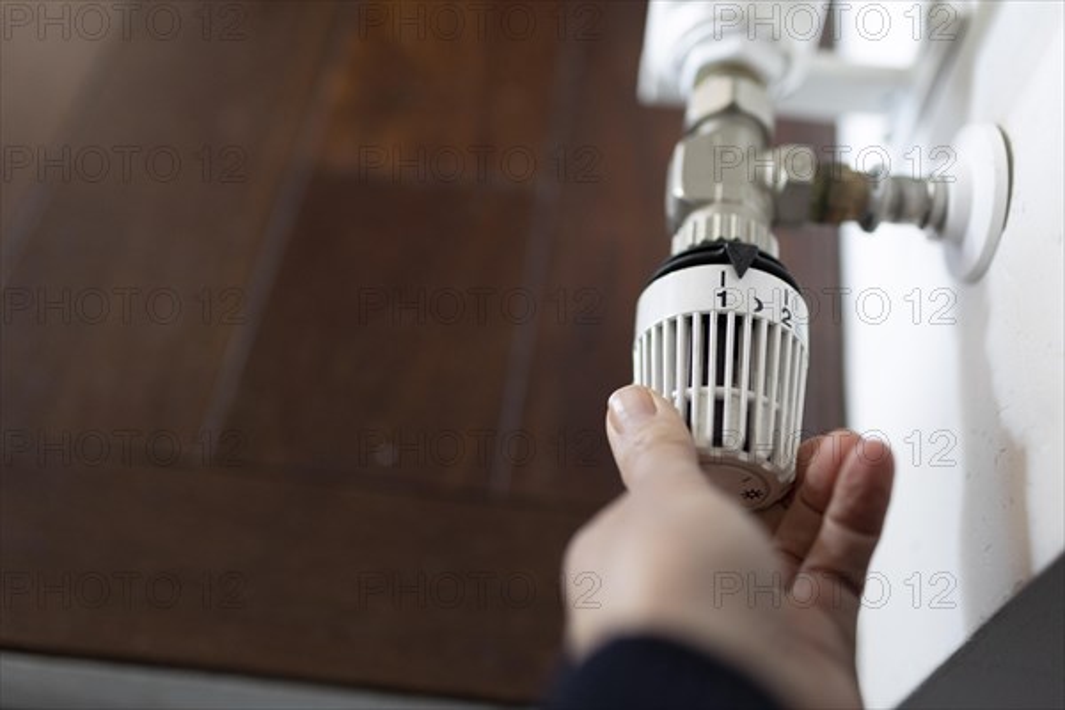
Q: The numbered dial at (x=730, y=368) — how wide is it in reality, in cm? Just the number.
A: 4.9
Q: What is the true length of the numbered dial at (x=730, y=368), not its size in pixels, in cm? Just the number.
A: 7.2
